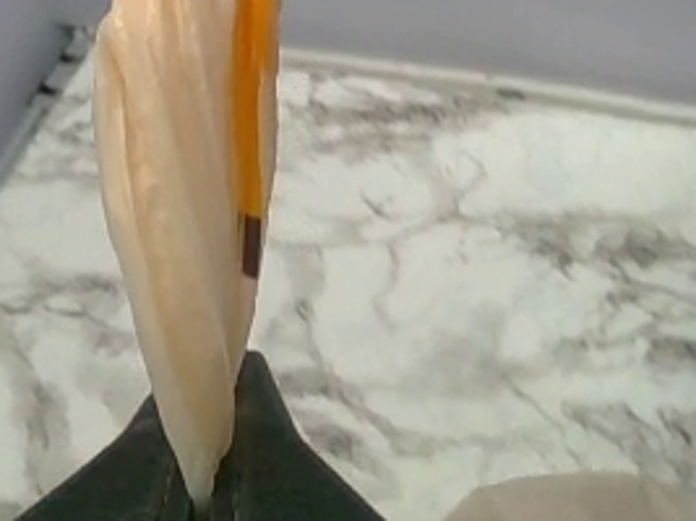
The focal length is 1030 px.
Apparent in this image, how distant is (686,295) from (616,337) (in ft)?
0.125

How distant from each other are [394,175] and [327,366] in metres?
0.119

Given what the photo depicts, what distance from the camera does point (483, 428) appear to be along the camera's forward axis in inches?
19.31

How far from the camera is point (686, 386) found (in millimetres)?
473

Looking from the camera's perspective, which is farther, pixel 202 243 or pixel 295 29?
pixel 295 29

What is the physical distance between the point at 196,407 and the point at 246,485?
0.013 meters

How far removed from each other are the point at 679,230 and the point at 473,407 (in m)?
0.133

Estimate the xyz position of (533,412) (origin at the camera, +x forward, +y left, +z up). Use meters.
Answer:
(0.488, -0.086, -0.071)

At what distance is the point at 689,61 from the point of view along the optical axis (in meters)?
0.524

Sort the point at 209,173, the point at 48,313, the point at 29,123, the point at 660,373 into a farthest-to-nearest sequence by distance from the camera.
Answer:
the point at 29,123, the point at 48,313, the point at 660,373, the point at 209,173

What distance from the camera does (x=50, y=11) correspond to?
75.1 centimetres

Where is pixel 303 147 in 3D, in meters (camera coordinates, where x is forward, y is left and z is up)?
(0.611, 0.027, 0.068)

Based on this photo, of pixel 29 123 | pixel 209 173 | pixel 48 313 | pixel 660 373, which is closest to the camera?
pixel 209 173

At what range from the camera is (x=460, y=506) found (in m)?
0.452

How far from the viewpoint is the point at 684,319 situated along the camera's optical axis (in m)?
0.489

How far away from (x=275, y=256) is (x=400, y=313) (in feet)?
0.280

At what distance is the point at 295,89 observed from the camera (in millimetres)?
636

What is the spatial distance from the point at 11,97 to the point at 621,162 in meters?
0.442

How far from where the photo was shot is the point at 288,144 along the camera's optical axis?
0.616 metres

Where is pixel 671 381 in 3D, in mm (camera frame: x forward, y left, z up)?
(476, -145, -55)

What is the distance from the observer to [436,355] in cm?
51.7

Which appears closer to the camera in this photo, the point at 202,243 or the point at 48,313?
the point at 202,243

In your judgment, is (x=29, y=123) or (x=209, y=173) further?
(x=29, y=123)
